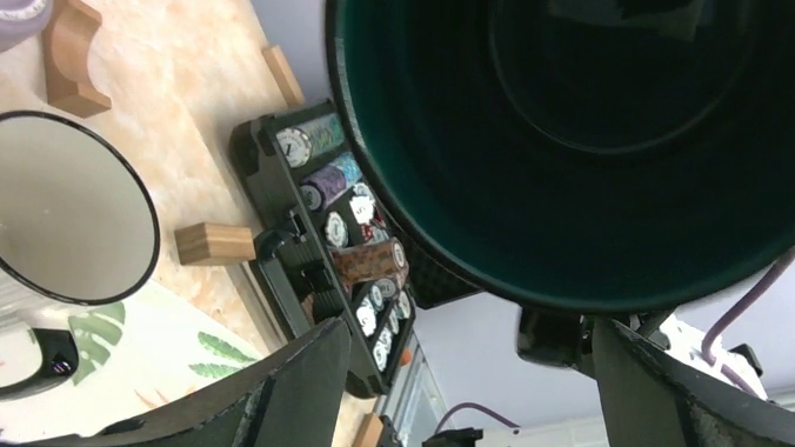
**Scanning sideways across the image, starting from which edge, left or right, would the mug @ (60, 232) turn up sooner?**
left

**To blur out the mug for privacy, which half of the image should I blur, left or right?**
left

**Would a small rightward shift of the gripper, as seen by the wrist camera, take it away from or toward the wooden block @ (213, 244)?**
away from

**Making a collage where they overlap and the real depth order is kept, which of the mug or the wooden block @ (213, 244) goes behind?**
the wooden block

